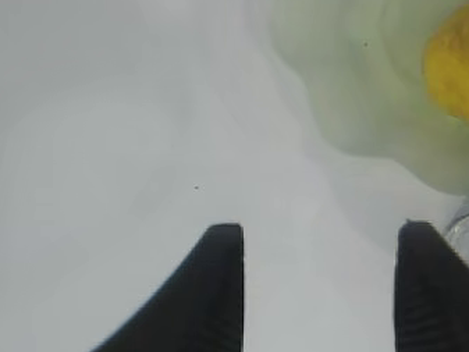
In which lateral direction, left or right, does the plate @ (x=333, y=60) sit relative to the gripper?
Right!
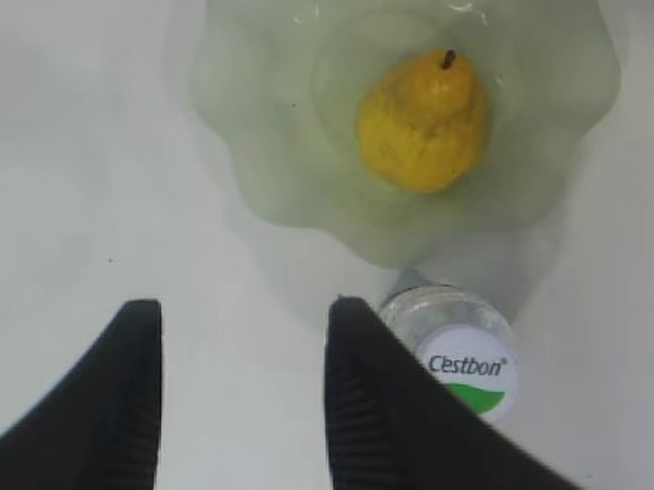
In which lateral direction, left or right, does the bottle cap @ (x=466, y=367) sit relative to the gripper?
Right!
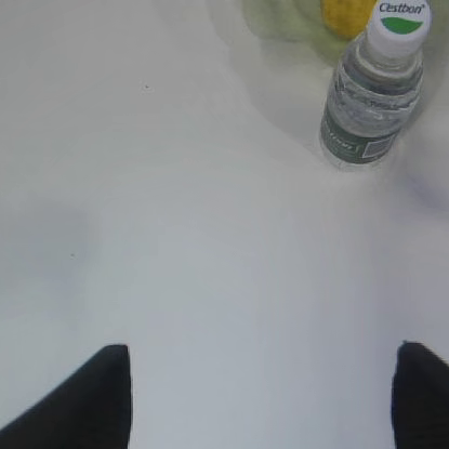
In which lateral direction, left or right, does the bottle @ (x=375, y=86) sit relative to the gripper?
Right!
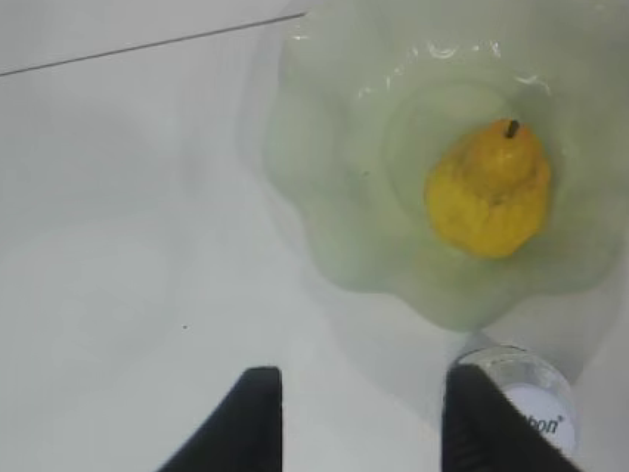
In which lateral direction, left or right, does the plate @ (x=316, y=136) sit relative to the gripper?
Left!
